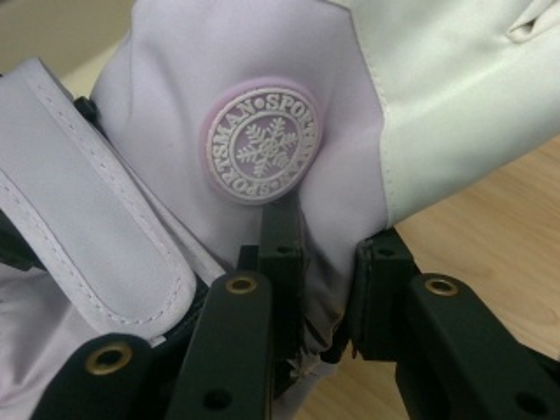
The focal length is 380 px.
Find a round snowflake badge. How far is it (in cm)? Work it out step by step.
Position in the image: (261, 146)
Edges: (235, 195), (288, 89)
Span in the image = √((288 - 235)² + (195 - 89)²) = 119 px
Physical span ≈ 2.4 cm
Depth = focal length × physical span / span in the image = 380 × 2.4 / 119 = 7.7 cm
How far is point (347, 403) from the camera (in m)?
0.211
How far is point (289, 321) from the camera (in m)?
0.074
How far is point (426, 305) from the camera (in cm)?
6.5
